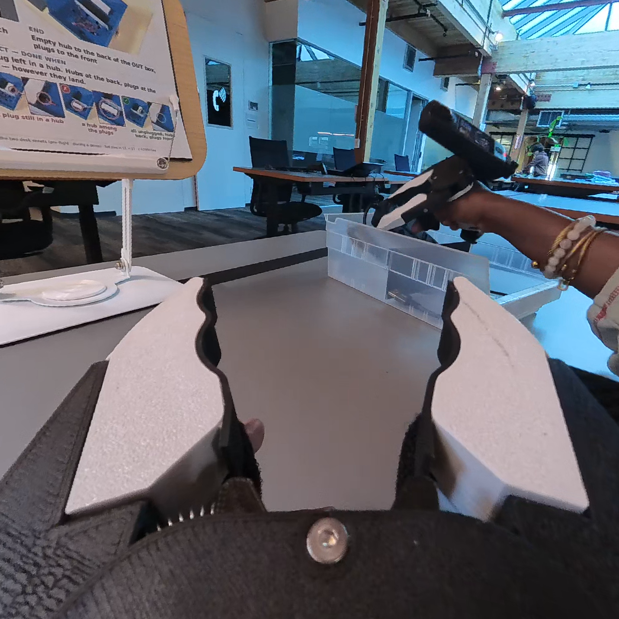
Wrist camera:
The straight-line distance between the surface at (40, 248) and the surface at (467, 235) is 1.9 metres.
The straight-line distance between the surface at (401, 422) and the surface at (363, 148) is 5.0 metres.
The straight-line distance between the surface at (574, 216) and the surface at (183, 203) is 4.8 metres.
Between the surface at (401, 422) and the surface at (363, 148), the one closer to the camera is the surface at (401, 422).
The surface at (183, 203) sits 5.1 metres from the camera.
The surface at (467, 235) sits 0.5 metres from the camera.
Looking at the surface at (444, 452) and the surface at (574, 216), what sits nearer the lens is the surface at (444, 452).
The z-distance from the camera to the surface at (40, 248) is 1.7 metres.
